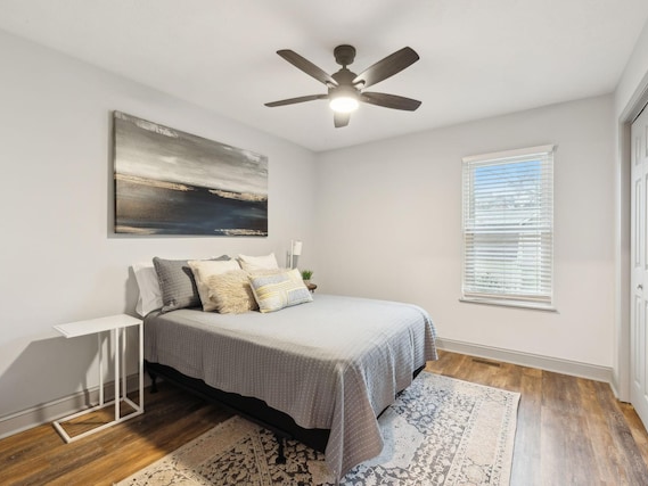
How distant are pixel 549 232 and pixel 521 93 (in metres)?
1.33

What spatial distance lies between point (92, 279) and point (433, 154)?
11.6 ft

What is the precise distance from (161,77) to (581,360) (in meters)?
4.45

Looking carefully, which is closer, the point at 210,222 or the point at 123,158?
the point at 123,158

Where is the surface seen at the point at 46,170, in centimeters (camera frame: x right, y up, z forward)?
(-192, 51, 225)

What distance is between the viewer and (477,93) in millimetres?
2787

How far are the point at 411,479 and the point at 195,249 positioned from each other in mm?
2583

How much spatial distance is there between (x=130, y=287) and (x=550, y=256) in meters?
3.84

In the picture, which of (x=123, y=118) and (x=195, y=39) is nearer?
(x=195, y=39)

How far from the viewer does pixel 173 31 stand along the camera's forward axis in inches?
80.5

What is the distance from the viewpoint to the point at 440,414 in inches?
88.9

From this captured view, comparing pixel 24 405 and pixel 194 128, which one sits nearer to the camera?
pixel 24 405

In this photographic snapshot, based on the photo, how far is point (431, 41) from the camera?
2.07 m

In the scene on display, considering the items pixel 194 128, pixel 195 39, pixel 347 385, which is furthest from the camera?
pixel 194 128

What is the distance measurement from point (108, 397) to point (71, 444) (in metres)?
0.56

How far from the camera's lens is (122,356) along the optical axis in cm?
259

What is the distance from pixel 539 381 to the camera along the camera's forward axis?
2.78 m

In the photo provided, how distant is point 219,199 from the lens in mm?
3337

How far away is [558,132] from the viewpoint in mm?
2961

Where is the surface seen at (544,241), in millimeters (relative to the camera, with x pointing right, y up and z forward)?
(2167, 11, 3037)

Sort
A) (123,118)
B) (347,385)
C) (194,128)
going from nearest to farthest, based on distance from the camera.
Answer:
(347,385) → (123,118) → (194,128)

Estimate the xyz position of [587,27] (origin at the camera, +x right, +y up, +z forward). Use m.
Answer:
(1.62, 1.32, 1.90)

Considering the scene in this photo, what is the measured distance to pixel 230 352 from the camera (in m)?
2.02
